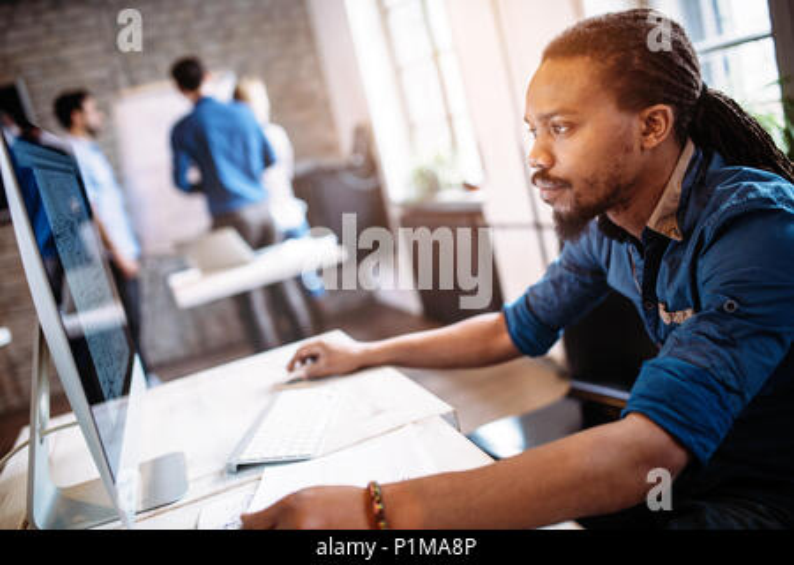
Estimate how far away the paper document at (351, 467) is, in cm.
95.5
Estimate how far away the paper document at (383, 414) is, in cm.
115.9
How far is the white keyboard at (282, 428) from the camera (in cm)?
111.4
